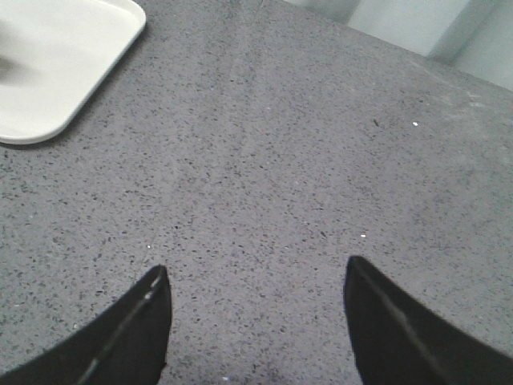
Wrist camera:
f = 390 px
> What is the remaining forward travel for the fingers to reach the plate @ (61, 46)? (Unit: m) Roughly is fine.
Approx. 0.29 metres.
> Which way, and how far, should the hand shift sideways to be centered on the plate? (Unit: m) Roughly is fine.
Left 0.18 metres.
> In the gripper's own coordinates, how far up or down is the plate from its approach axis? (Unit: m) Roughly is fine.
Up 0.06 metres.
